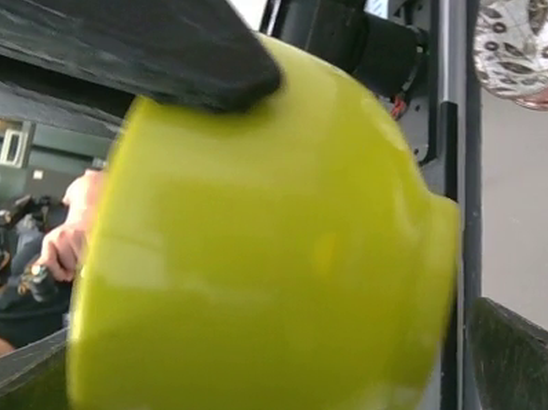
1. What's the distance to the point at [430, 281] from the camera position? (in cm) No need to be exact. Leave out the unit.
10
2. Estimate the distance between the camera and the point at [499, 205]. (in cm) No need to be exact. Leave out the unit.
36
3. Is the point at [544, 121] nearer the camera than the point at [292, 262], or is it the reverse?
point at [292, 262]
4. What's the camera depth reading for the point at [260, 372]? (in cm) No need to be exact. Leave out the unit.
9
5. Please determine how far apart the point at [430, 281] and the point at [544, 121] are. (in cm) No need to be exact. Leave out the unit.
29
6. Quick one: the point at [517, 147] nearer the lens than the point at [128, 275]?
nope
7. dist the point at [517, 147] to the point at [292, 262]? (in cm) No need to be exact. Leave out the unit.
32
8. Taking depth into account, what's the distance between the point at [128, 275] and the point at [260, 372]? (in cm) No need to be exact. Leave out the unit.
3
